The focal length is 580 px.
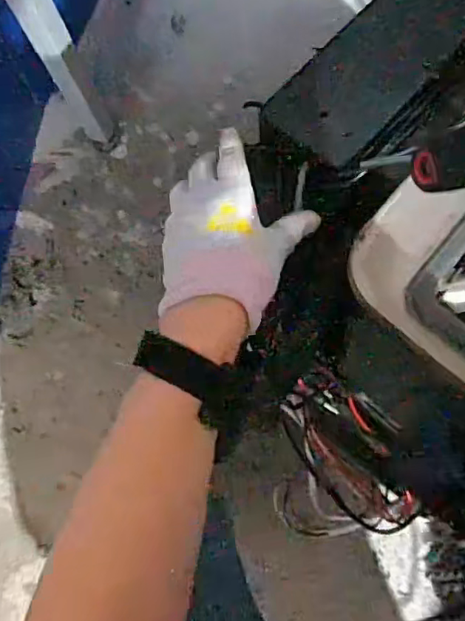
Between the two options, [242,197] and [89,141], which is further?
[89,141]

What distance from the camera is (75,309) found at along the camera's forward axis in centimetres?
105.3

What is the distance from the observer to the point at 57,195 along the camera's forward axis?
107.6 centimetres

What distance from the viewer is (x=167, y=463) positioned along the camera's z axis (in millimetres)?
380

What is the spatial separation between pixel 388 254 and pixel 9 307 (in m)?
0.80

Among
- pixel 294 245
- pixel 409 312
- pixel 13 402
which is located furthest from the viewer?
pixel 13 402

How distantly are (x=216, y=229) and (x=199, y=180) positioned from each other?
5.0cm

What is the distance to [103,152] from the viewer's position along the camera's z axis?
1.09 meters

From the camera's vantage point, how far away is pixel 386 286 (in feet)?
1.24

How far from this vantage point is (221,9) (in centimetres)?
130.2

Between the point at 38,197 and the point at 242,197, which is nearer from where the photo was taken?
the point at 242,197

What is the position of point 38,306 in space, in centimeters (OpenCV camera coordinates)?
(-32.8, -1.3, 104.5)

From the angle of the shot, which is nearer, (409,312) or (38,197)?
(409,312)

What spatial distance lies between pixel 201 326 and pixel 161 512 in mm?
112

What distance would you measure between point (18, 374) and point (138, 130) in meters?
0.48

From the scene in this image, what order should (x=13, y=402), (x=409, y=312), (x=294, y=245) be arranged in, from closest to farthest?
1. (x=409, y=312)
2. (x=294, y=245)
3. (x=13, y=402)

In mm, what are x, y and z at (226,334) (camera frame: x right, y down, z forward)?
(-3, 13, 357)

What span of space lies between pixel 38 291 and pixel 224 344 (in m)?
0.77

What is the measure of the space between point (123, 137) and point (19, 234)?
256 mm

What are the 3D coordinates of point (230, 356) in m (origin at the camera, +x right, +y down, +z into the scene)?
(-0.001, 0.026, 0.360)

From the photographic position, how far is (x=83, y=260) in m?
1.06

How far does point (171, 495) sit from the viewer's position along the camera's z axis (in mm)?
377

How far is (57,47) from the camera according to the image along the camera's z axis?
31.95 inches
